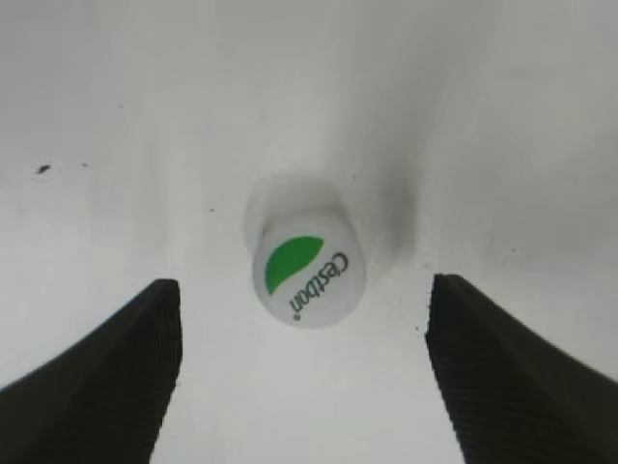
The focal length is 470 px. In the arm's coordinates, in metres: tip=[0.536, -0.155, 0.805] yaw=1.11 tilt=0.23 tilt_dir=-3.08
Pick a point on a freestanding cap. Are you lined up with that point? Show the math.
Freestanding cap: at (308, 275)
Where the gripper would land: (307, 308)
Gap right in the image ≈ 0.001 m
Gap up in the image ≈ 0.009 m
Image right, in the arm's axes = (cos(yaw), sin(yaw)) = (cos(1.11), sin(1.11)) = (0.445, 0.896)
Image up, in the arm's axes = (-sin(yaw), cos(yaw)) = (-0.896, 0.445)
Move = gap right × image right + gap up × image up = 0.001 × (0.445, 0.896) + 0.009 × (-0.896, 0.445) = (-0.008, 0.005) m
Goal = tip + move = (0.536, -0.155) + (-0.008, 0.005) = (0.528, -0.150) m
Length of the move = √((-0.008)² + 0.005²) = 0.009 m
Lined up (within 0.02 m)? 0.009 < 0.02, so yes
